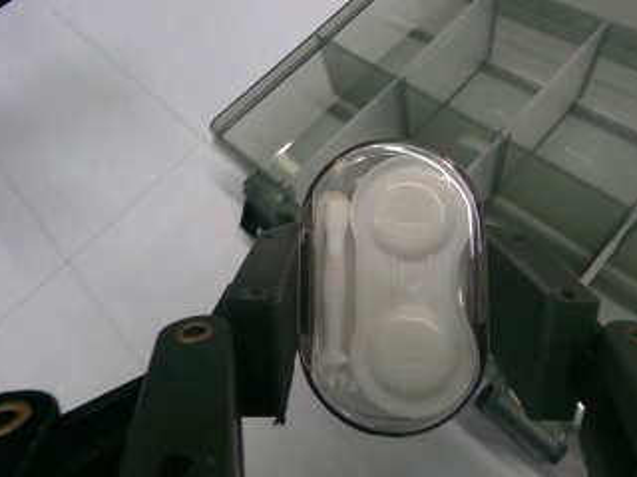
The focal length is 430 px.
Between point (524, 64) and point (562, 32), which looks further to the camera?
point (524, 64)

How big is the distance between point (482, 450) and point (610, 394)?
10.1 cm

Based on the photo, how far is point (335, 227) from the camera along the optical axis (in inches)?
3.25

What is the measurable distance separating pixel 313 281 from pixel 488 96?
0.156m

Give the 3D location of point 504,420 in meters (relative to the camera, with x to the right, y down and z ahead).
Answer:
(0.055, 0.054, 0.124)

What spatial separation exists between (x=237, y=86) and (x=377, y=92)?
0.096 m

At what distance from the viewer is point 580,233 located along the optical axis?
0.155 metres

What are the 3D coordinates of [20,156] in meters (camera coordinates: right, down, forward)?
(-0.176, -0.049, 0.269)

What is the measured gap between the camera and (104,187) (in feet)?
0.793

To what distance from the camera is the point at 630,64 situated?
159mm

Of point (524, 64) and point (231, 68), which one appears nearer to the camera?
point (524, 64)

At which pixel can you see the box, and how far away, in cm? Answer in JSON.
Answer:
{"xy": [568, 130], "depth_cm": 18.2}

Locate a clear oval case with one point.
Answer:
[391,289]

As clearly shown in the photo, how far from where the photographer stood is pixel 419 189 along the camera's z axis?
3.19 inches

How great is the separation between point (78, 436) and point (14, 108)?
0.301 m

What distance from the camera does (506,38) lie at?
0.670 feet

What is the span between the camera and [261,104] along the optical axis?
18.9 centimetres

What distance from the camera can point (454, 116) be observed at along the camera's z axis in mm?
160

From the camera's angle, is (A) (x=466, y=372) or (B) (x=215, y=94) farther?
(B) (x=215, y=94)
